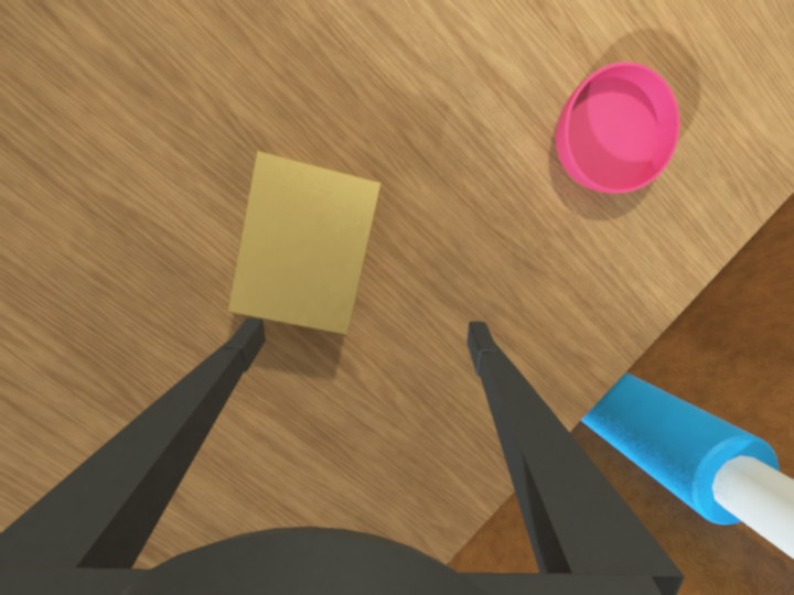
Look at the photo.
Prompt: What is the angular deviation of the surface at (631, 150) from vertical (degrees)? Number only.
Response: 90

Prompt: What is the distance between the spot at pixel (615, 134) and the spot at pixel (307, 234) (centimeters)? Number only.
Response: 25.4

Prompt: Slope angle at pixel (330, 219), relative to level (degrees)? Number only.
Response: 0

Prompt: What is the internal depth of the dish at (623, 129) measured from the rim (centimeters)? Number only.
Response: 1.6

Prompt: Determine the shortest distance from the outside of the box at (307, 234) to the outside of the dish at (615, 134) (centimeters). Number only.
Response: 14.3

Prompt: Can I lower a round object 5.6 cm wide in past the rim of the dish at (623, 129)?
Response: yes

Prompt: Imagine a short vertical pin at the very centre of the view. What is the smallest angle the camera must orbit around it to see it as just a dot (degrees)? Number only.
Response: 12

